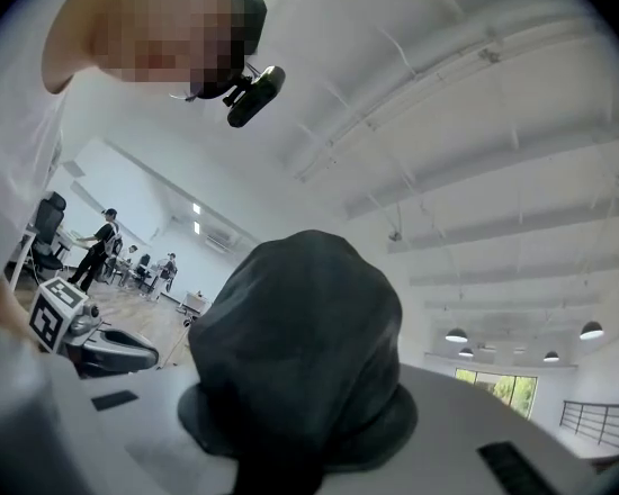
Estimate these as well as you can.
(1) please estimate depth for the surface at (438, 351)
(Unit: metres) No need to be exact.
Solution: 4.88
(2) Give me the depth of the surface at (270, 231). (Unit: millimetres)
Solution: 2472
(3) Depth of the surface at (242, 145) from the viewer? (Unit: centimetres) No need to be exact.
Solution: 226
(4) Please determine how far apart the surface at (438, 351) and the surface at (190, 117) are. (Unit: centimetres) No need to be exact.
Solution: 921
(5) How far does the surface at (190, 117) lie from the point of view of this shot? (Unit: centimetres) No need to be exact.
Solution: 182
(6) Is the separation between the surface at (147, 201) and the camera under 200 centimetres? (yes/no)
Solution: no
